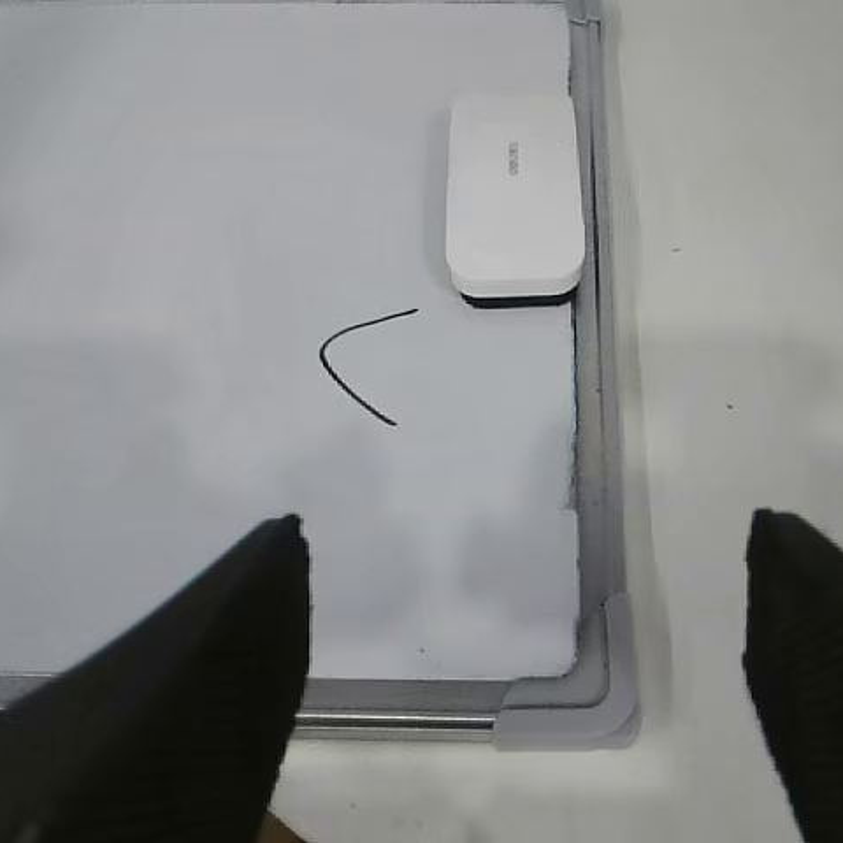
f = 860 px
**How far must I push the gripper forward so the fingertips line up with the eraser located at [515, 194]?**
0.293 m

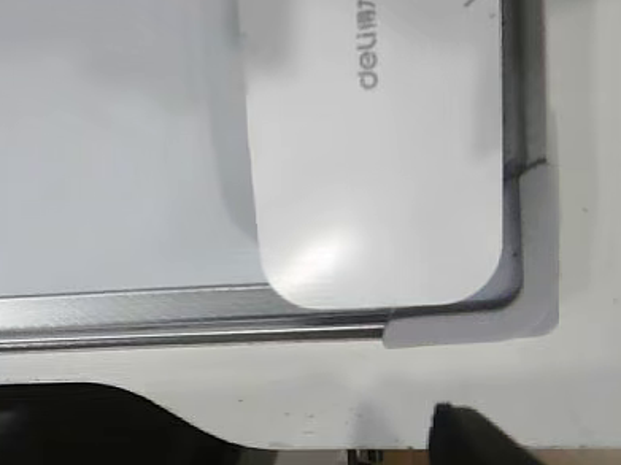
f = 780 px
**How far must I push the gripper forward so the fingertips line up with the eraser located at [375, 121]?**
0.086 m

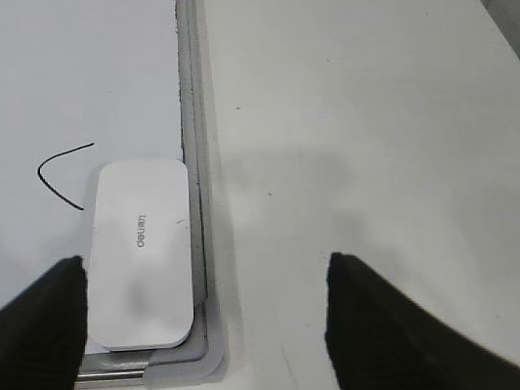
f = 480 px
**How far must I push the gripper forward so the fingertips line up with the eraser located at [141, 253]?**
0.151 m

